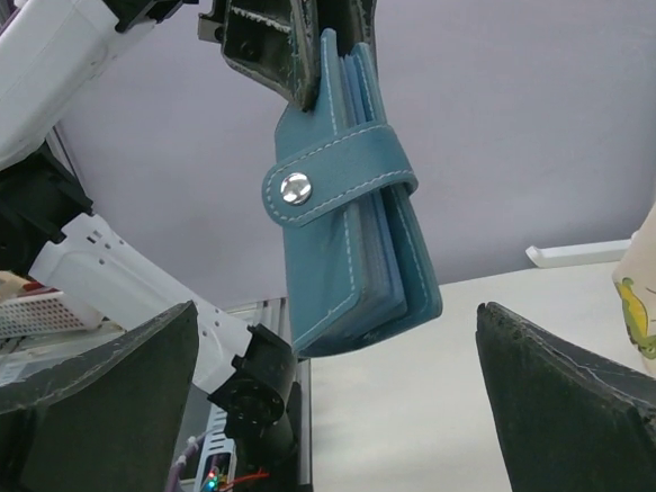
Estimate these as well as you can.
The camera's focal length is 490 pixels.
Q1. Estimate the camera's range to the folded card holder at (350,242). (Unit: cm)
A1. The folded card holder at (350,242) sits about 14.1 centimetres away.

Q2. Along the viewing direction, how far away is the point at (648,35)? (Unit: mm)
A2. The point at (648,35) sits about 642 millimetres away.

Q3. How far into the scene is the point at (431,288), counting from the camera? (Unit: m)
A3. The point at (431,288) sits about 0.146 metres away.

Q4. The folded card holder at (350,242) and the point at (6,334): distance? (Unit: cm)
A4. Around 91.8 centimetres.

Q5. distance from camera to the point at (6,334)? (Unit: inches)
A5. I'd say 33.4 inches.

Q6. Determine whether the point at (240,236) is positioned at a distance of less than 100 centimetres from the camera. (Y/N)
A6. Y.

